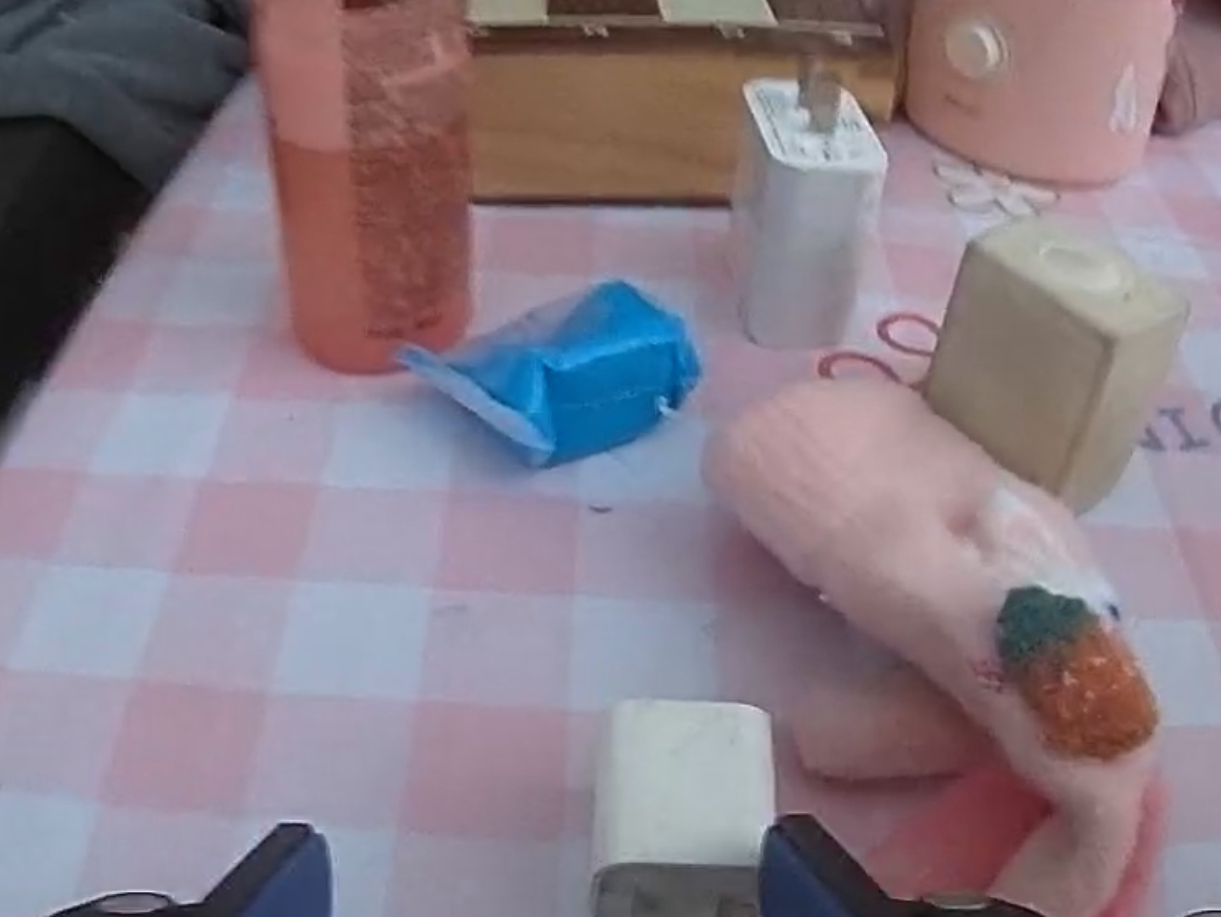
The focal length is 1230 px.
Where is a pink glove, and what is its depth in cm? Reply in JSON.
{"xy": [947, 601], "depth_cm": 18.1}
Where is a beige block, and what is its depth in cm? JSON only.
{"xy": [1053, 346], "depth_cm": 22.1}
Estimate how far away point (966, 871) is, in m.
0.177
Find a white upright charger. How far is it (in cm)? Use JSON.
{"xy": [807, 206], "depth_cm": 25.7}
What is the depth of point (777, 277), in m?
0.272
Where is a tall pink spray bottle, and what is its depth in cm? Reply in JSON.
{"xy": [362, 74], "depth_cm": 22.0}
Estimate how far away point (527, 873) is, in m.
0.190
